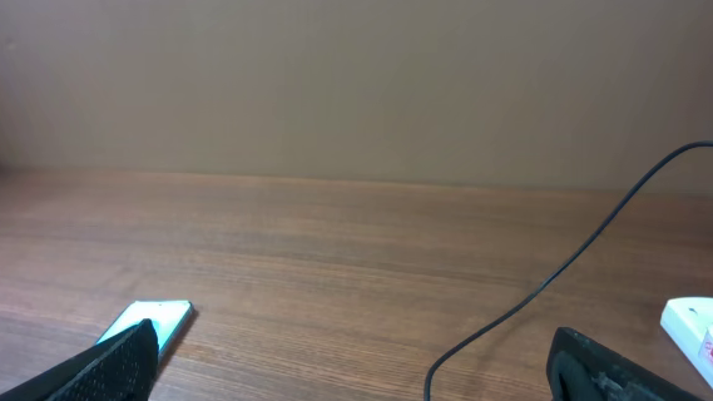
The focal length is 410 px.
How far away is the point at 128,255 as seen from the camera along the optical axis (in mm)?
498

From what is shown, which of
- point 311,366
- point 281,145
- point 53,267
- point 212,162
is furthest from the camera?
point 212,162

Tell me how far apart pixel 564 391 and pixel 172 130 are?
75.2 centimetres

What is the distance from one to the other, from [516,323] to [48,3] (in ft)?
2.800

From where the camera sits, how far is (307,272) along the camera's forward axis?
0.442m

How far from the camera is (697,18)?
0.454m

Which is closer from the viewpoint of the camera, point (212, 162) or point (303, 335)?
point (303, 335)

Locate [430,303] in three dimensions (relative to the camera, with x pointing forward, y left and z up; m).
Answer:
(0.383, -0.069, -0.097)

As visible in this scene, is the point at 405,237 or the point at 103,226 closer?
the point at 405,237

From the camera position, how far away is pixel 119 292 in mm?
430

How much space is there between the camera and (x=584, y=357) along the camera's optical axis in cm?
8.1

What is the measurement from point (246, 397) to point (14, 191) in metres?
0.711

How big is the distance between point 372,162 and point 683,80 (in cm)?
40.7

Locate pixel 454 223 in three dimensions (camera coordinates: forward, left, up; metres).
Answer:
(0.512, -0.123, -0.029)

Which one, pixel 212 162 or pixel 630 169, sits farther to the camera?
pixel 212 162

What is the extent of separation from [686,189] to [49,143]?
3.616 feet

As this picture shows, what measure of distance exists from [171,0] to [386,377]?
0.615m

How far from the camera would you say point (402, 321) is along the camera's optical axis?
36.4 centimetres

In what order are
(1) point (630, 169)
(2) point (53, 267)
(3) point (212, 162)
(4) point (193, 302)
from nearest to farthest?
(4) point (193, 302) → (2) point (53, 267) → (1) point (630, 169) → (3) point (212, 162)

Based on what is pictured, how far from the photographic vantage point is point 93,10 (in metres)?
0.654

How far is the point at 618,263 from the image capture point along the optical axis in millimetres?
415

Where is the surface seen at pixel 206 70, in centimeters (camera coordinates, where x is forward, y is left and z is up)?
(64.8, 24.2, 20.9)

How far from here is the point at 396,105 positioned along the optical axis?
0.592 meters
